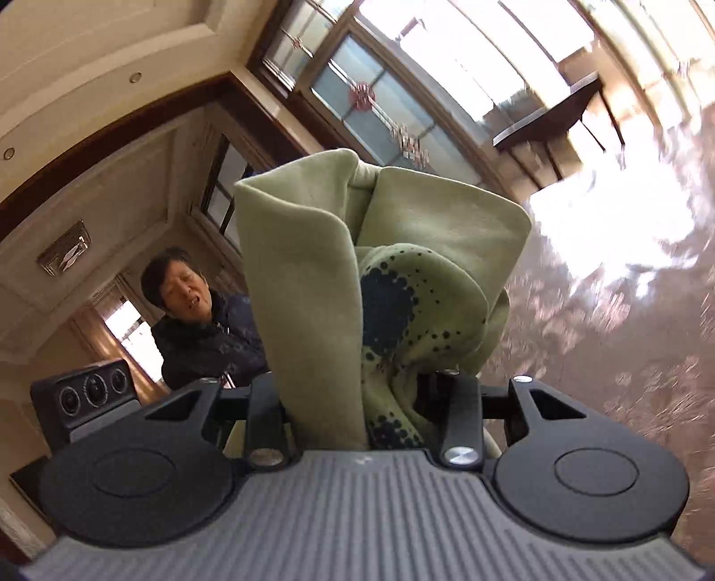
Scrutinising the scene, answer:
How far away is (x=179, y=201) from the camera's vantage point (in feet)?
16.19

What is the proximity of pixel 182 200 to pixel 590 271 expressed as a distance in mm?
5871

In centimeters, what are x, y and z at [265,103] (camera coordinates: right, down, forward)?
(-94.9, -174.1, 282.1)

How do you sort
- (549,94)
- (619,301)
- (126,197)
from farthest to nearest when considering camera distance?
(126,197)
(549,94)
(619,301)

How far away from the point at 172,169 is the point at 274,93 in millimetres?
2088

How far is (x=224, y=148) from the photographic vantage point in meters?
3.89

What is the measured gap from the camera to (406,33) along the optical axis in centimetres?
199.1

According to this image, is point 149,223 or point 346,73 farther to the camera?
point 149,223

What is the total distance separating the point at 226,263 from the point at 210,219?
84.6cm

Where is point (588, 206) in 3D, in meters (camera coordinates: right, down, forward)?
(0.337, -0.112, 0.407)

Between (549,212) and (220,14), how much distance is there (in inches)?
117.85

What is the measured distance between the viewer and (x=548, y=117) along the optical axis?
0.86 m

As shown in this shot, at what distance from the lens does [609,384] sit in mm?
192

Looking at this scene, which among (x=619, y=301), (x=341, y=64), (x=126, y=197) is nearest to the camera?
(x=619, y=301)

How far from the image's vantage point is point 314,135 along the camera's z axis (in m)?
2.99

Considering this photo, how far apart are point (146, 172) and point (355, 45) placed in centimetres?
313.5

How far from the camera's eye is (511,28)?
157.0 centimetres

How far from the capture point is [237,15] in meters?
2.10

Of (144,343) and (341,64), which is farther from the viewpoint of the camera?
(144,343)

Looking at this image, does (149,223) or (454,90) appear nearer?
(454,90)

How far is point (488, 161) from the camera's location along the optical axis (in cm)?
220.8

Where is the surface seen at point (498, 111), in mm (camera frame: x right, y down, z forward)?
(985, -1244, 2068)

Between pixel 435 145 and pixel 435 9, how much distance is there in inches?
43.90
